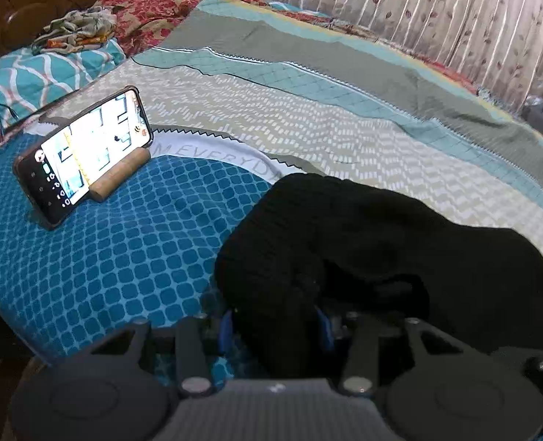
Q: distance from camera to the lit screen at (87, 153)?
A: 8.5 inches
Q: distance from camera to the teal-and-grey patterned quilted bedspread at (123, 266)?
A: 6.4 inches
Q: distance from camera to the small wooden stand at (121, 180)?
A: 9.6 inches
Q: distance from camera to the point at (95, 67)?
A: 18.7 inches
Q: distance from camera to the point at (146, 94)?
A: 16.0 inches
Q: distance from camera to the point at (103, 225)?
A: 7.4 inches
